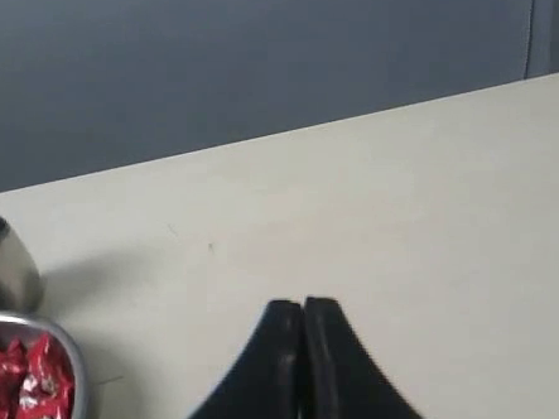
[request] depth of the spot at pixel (202, 356)
[reply] 46.3 centimeters.
[request] How far does the spot at pixel (380, 376) lie from the point of view of this shot?
[reply] 8.9 centimeters.
[request] What's the distance from my viewpoint to the spot at pixel (514, 259)?
[reply] 47.3 centimeters.
